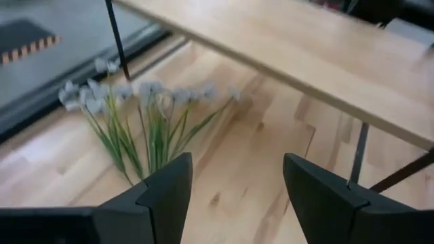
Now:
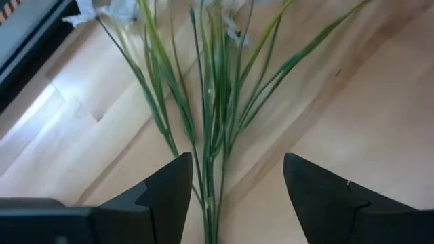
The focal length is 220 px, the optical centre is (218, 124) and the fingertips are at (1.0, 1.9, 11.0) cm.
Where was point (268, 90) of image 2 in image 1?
[183, 145]
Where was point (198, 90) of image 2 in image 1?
[143, 149]
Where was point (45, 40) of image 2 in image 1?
[21, 124]
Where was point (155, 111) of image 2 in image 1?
[117, 159]
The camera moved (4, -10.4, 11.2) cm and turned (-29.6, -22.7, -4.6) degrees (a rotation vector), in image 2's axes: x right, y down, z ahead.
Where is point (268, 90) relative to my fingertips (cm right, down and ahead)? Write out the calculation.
In image 1: (183, 145)
Lens distortion: small
With the camera's turn undone = (183, 145) rotated by (29.6, 22.7, 4.6) degrees = (278, 24)
Disparity in y = 24 - 90 = -66 px
Pixels from centre = 24 - 124 = -100 px
Depth = (focal length * move down - pixels from centre * move ahead) / disparity = (220 * (-10.4) - (-100) * 11.2) / (-66) = (-2288 - (-1120)) / (-66) = -1168 / (-66) = 17.7 cm
Right of the camera = (x - centre x) * depth / focal length = (268 - 218) * 17.7 / 220 = 4.0 cm
Down from the camera = (y - centre y) * depth / focal length = (90 - 124) * 17.7 / 220 = -2.7 cm
From the fingertips = (right, down, depth) - fingertips = (4.0, -2.7, 17.7) - (1.0, 1.9, 11.0) = (3.0, -4.6, 6.7) cm
Is that point where the fingertips would close? no
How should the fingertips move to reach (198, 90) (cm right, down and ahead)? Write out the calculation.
In image 1: (143, 149)
Lens distortion: small
With the camera's turn undone = (143, 149) rotated by (29.6, 22.7, 4.6) degrees = (235, 28)
Disparity in y = 28 - 90 = -62 px
Pixels from centre = 28 - 124 = -96 px
Depth = (focal length * move down - pixels from centre * move ahead) / disparity = (220 * (-10.4) - (-96) * 11.2) / (-62) = (-2288 - (-1075.2)) / (-62) = -1212.8 / (-62) = 19.6 cm
Right of the camera = (x - centre x) * depth / focal length = (198 - 218) * 19.6 / 220 = -1.8 cm
Down from the camera = (y - centre y) * depth / focal length = (90 - 124) * 19.6 / 220 = -3.0 cm
From the fingertips = (right, down, depth) - fingertips = (-1.8, -3.0, 19.6) - (1.0, 1.9, 11.0) = (-2.8, -4.9, 8.6) cm
Is that point where the fingertips would close? no
